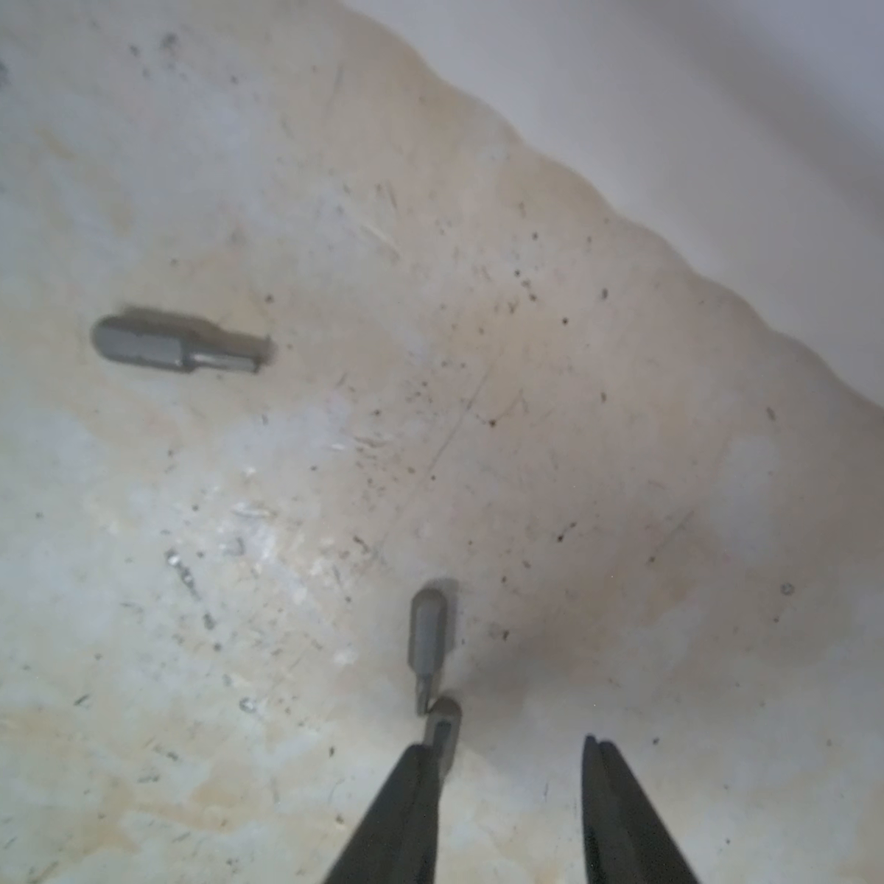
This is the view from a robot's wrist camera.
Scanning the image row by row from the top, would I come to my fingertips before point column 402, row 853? Yes.
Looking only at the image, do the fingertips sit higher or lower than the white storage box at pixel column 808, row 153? Lower.
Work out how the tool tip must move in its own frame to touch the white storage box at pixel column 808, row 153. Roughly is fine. 5 cm to the right; 9 cm up; 3 cm forward.
